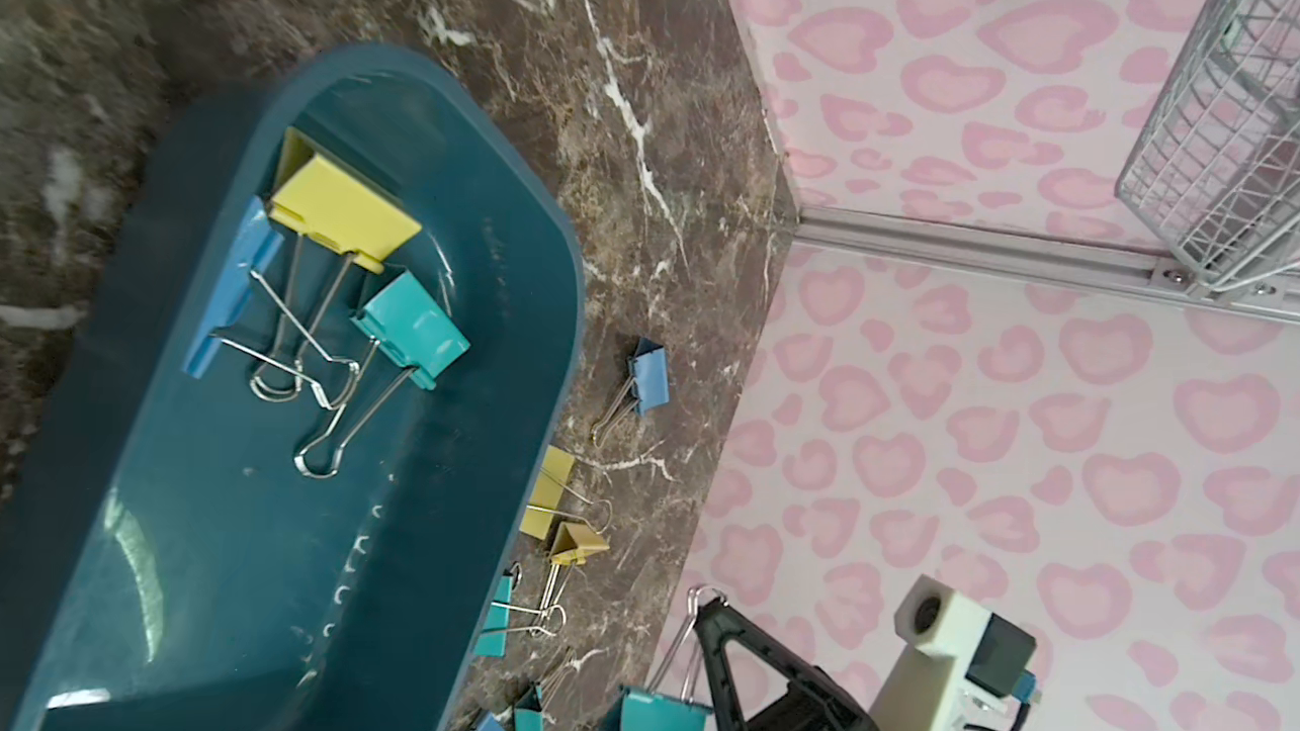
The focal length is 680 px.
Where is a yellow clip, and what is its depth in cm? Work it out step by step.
Location: (328, 205)
Opposite edges: (311, 239), (358, 175)
Span in pixels = √((358 - 311)² + (239 - 175)²) = 79 px
Physical span ≈ 2.7 cm
Distance from the camera = focal length × physical span / span in pixels = 680 × 2.7 / 79 = 23.2 cm
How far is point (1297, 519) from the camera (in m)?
0.604
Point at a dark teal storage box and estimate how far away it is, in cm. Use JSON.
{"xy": [213, 643], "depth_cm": 25.0}
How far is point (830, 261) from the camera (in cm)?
80.1
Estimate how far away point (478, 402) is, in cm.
29.3
